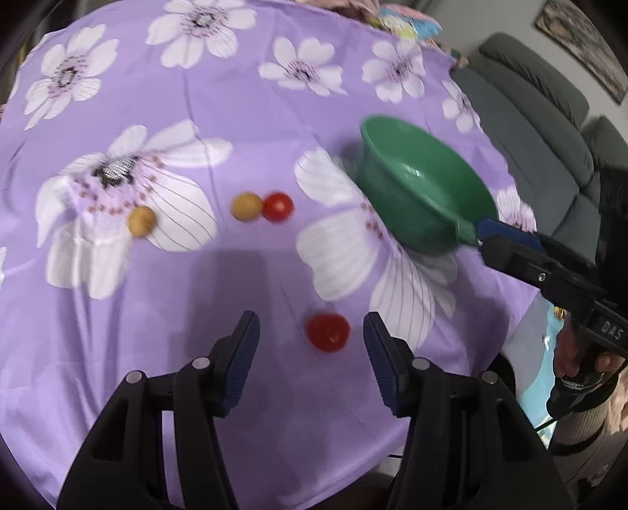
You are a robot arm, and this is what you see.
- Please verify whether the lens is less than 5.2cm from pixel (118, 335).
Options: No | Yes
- No
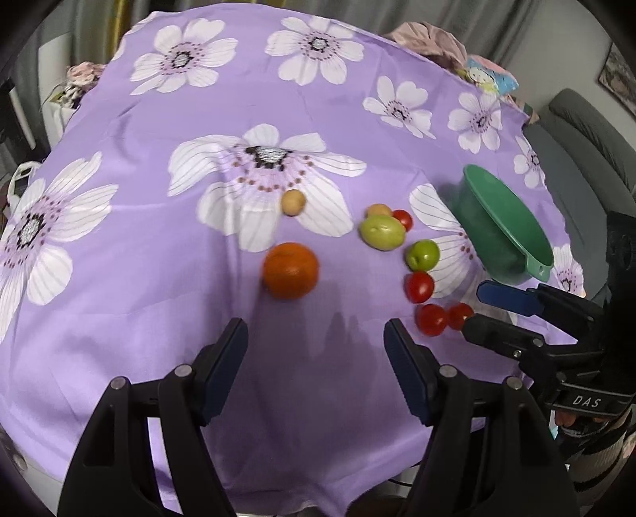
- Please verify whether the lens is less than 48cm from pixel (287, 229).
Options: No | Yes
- Yes
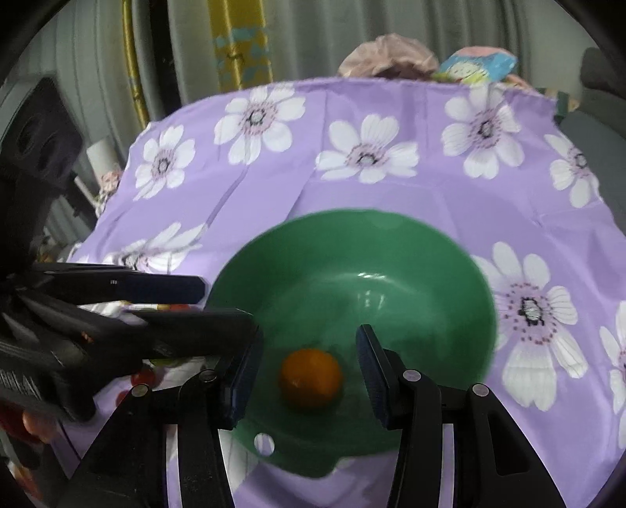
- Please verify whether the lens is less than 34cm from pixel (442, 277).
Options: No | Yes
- Yes
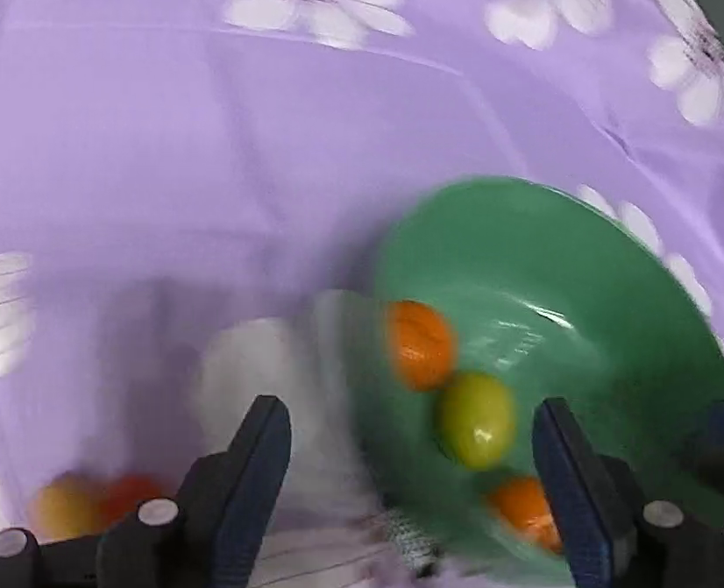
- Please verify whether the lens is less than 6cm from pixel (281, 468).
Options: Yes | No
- No
